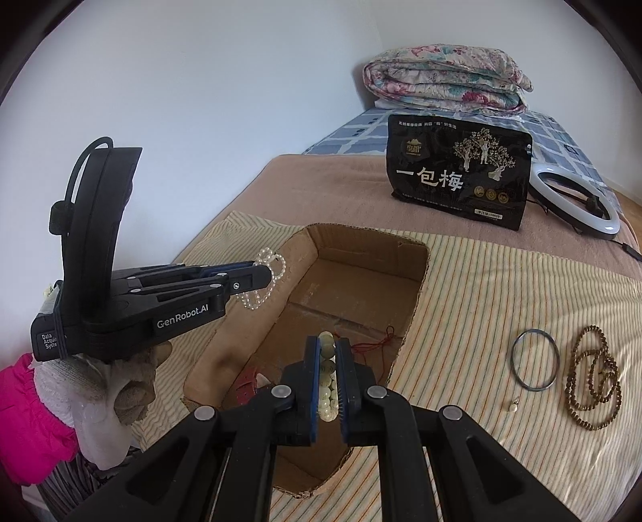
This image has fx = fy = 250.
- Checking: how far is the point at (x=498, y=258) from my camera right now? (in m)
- Roughly 0.272 m.
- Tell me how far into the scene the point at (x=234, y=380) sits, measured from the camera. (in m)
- It's roughly 0.263 m from the lens.
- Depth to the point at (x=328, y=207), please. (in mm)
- 447 mm, roughly.
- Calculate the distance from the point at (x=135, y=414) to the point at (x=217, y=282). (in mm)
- Around 118 mm.
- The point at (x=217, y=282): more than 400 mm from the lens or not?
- Nope
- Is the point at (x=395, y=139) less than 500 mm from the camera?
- Yep
